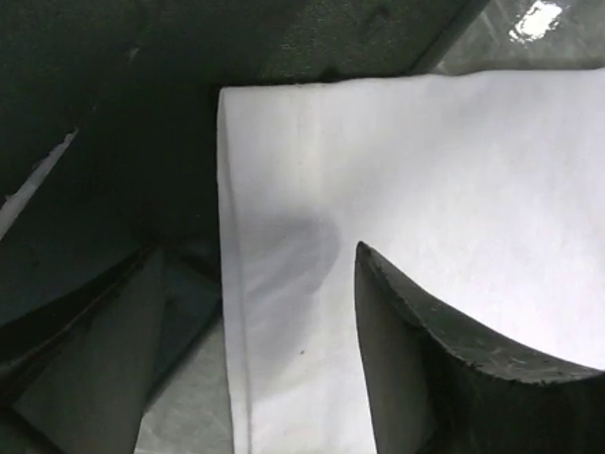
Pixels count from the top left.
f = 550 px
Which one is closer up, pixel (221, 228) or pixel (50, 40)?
Pixel (50, 40)
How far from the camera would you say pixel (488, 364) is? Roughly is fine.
Approx. 3 inches
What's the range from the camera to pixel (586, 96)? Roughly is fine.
Approx. 7 inches
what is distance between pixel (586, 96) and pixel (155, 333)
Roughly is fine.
Approx. 6 inches
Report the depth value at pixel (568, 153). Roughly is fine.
Approx. 7 inches
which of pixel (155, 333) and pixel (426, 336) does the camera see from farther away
Pixel (155, 333)
